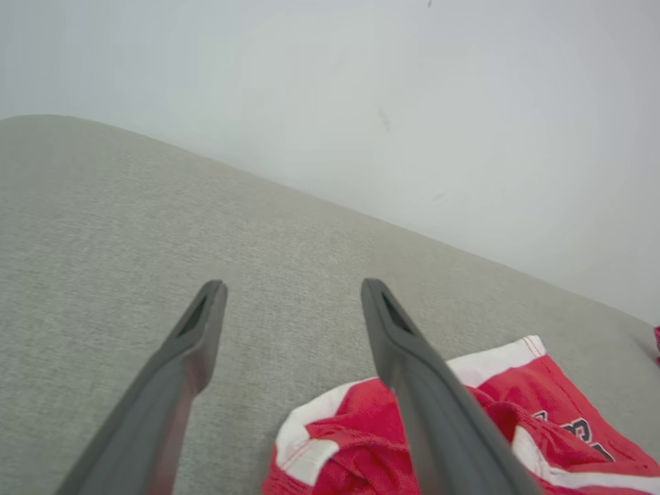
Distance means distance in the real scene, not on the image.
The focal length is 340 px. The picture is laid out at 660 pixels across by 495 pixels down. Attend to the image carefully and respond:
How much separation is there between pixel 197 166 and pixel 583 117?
24.24 inches

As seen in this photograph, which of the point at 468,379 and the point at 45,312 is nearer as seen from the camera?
the point at 45,312

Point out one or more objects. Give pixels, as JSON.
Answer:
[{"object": "garment", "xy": [541, 420]}]

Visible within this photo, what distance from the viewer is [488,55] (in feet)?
1.72

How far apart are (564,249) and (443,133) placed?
1.246 feet

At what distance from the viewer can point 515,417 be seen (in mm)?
204

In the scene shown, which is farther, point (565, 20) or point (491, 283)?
point (565, 20)

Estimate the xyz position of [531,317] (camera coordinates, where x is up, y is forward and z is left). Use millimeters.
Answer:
(-73, 388, -211)

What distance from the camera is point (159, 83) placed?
20.11 inches

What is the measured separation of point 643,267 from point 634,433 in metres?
0.65

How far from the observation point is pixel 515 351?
0.30 metres

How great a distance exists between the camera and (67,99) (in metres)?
0.51

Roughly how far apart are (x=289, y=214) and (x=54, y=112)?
0.52 metres

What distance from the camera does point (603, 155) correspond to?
0.63m

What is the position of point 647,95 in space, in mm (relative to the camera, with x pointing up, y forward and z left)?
(243, 575, -506)

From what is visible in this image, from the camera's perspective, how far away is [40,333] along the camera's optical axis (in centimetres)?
15.7

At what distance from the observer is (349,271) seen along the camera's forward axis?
12.08 inches

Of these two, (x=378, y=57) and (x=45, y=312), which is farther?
(x=378, y=57)
